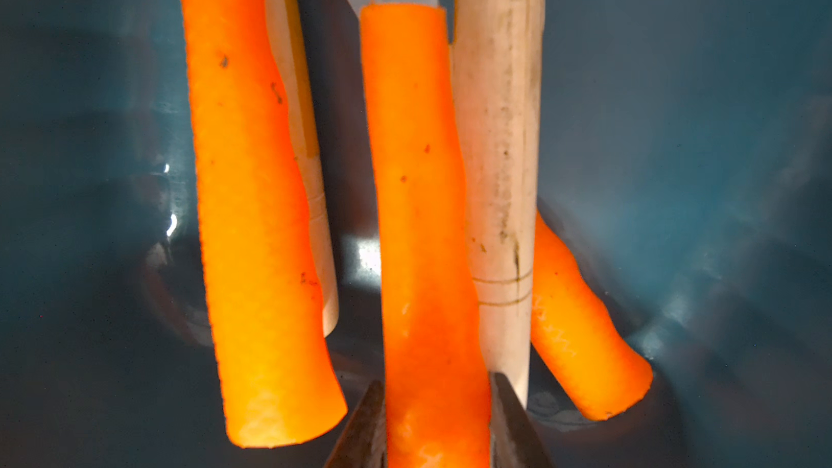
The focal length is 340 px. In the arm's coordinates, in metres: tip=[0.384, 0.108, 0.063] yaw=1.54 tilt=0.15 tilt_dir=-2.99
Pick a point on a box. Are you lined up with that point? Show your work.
Box: at (758, 119)
Where the gripper would land: (442, 400)
Error right in the picture ≈ 0.106 m
Error up in the picture ≈ 0.068 m
Picture right, in the arm's axes = (cos(yaw), sin(yaw)) = (cos(1.54), sin(1.54)) = (0.031, 1.000)
Picture up, in the arm's axes = (-sin(yaw), cos(yaw)) = (-1.000, 0.031)
Move = error right × picture right + error up × picture up = 0.106 × (0.031, 1.000) + 0.068 × (-1.000, 0.031) = (-0.065, 0.108) m
Target = tip + move = (0.384, 0.108) + (-0.065, 0.108) = (0.319, 0.216) m
Distance to move = √((-0.065)² + 0.108²) = 0.126 m
Lined up (within 0.02 m)? 0.126 ≥ 0.02, so no
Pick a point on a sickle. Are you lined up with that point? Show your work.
Sickle: at (417, 172)
Where the gripper would land: (442, 400)
Error right in the picture ≈ -0.006 m
Error up in the picture ≈ 0.060 m
Picture right, in the arm's axes = (cos(yaw), sin(yaw)) = (cos(1.54), sin(1.54)) = (0.031, 1.000)
Picture up, in the arm's axes = (-sin(yaw), cos(yaw)) = (-1.000, 0.031)
Move = error right × picture right + error up × picture up = -0.006 × (0.031, 1.000) + 0.060 × (-1.000, 0.031) = (-0.060, -0.004) m
Target = tip + move = (0.384, 0.108) + (-0.060, -0.004) = (0.324, 0.104) m
Distance to move = √((-0.060)² + (-0.004)²) = 0.060 m
Lined up (within 0.02 m)? 0.060 ≥ 0.02, so no
